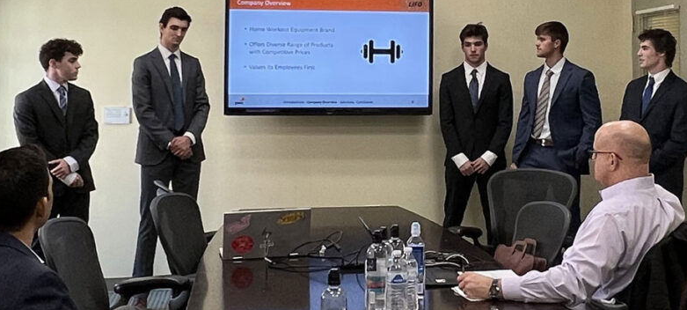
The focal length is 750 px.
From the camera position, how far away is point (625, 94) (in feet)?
16.2

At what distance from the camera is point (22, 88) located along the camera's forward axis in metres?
5.34

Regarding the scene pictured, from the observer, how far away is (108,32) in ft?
17.6

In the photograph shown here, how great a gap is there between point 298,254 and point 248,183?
268cm

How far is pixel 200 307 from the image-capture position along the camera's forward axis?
2205mm

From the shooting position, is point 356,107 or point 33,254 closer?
point 33,254

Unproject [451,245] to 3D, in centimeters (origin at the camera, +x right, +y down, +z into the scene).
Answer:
(44, 37, 307)

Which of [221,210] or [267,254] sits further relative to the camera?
[221,210]

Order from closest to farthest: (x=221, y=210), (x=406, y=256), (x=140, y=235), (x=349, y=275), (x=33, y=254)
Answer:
(x=33, y=254) < (x=406, y=256) < (x=349, y=275) < (x=140, y=235) < (x=221, y=210)

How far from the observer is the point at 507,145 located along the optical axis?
18.8ft

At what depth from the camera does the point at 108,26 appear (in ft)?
17.6

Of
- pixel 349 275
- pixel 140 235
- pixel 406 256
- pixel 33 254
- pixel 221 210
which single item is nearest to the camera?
pixel 33 254

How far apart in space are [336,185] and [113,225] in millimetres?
1636

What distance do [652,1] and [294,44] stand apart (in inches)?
102

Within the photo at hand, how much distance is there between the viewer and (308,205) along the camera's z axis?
219 inches

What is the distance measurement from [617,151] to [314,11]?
3.17 m

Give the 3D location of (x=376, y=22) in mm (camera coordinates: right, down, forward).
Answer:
(232, -943, 5366)

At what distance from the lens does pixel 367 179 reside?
18.5ft

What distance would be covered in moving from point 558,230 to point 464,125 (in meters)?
2.19

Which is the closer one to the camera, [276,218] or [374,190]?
[276,218]

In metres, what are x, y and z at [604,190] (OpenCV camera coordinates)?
(0.86, 0.12, 2.47)

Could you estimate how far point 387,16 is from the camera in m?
5.38

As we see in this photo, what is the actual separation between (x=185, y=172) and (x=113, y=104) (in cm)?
95
